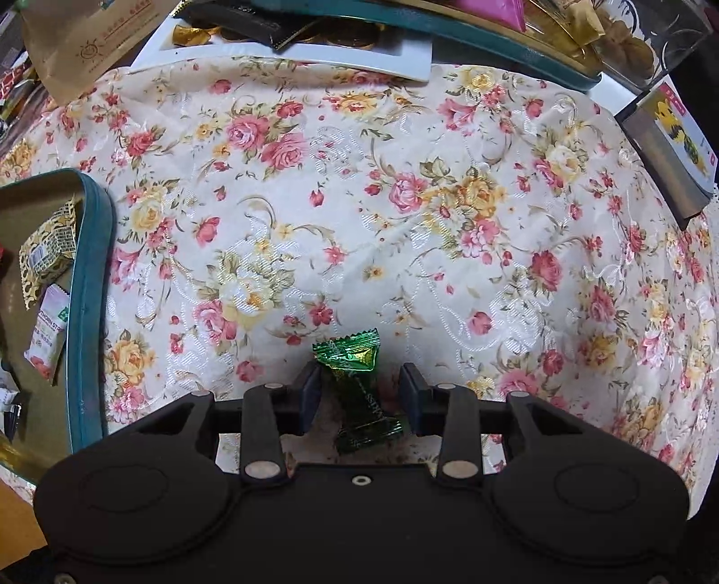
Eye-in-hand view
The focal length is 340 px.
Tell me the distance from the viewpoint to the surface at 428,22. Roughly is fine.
around 6 inches
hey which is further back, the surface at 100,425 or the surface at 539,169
the surface at 539,169
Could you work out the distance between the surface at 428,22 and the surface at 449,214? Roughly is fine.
around 5 inches
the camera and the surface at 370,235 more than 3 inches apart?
yes
